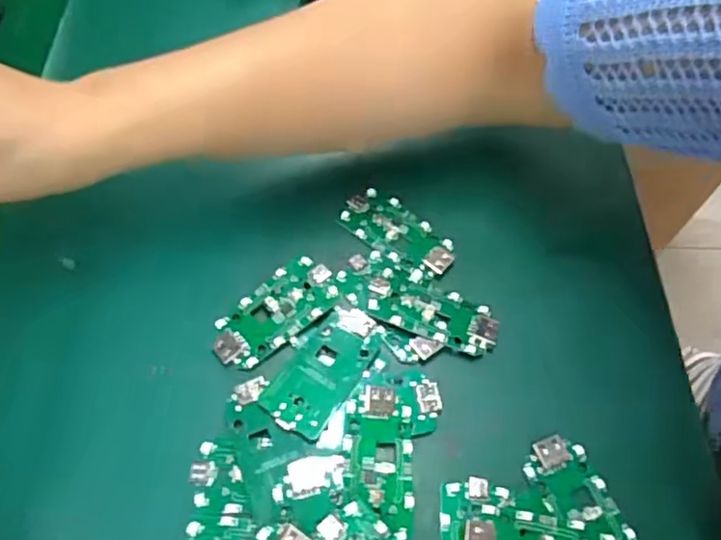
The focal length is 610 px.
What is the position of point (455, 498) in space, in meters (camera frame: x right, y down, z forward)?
(0.040, 0.097, 0.260)

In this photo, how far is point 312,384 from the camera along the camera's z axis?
272 mm

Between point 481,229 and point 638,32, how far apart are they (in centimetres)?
12.4

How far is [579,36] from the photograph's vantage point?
246 millimetres

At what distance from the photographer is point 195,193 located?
1.109 ft

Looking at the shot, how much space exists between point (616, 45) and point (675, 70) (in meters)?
0.024

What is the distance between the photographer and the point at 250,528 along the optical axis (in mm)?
251

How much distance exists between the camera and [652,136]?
10.51 inches

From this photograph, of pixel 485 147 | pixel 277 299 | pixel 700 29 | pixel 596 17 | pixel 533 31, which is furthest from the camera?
pixel 485 147

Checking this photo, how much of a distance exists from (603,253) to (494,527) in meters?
0.151

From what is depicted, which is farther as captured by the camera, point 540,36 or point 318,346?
point 318,346

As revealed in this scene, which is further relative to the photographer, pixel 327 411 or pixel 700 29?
pixel 327 411

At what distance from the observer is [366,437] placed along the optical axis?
26.5cm

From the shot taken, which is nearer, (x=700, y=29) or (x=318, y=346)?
(x=700, y=29)

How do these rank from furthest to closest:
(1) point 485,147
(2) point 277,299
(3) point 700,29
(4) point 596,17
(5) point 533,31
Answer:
1. (1) point 485,147
2. (2) point 277,299
3. (5) point 533,31
4. (4) point 596,17
5. (3) point 700,29

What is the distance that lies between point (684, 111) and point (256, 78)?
0.176 meters

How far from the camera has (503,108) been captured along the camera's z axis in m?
0.292

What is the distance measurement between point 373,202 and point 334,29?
0.098 meters

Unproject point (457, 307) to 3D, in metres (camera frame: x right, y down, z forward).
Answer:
(0.048, 0.018, 0.303)

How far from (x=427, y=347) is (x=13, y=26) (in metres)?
1.438

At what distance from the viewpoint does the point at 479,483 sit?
0.262 metres

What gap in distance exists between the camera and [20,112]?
8.94 inches

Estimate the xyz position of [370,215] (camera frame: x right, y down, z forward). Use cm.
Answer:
(0.5, -2.9, 32.8)
